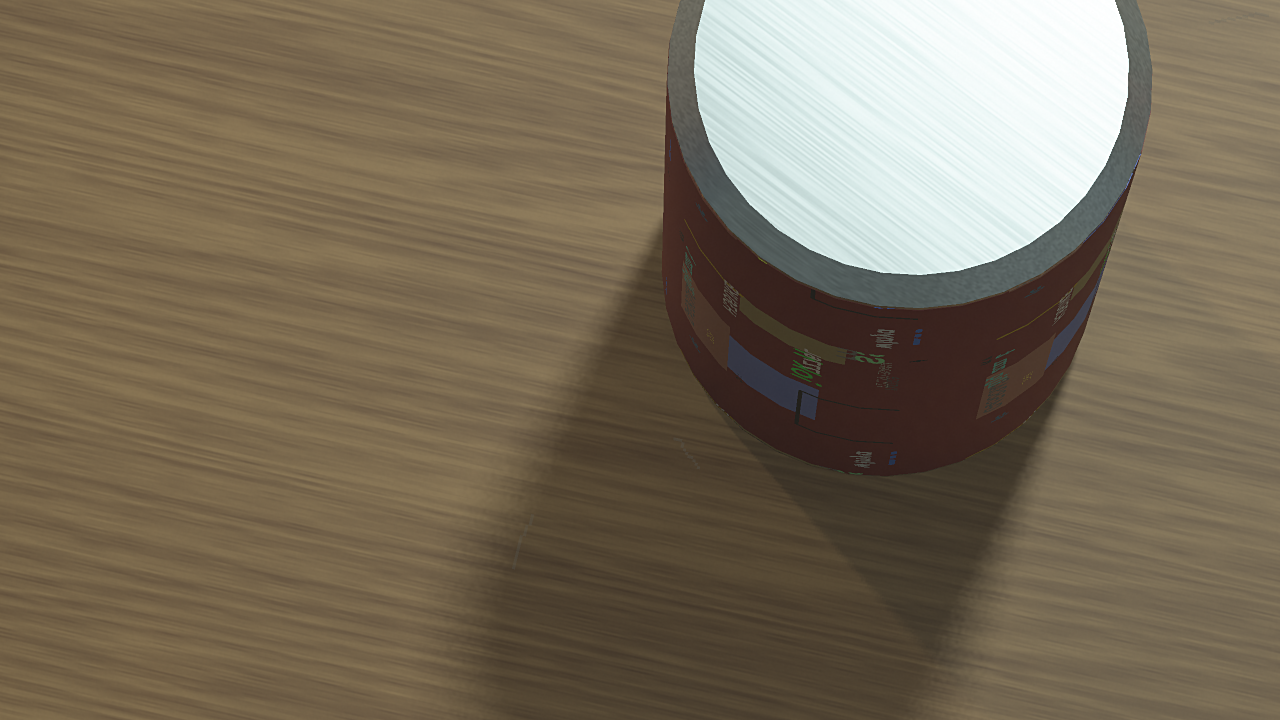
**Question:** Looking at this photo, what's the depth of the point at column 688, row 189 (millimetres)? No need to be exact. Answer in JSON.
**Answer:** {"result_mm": 769}

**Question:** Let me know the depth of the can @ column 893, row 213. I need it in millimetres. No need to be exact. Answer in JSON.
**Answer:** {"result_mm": 754}

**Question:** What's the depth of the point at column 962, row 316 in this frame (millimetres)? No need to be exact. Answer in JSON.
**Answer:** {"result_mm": 761}

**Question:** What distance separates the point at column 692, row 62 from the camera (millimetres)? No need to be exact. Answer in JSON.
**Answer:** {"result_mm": 761}

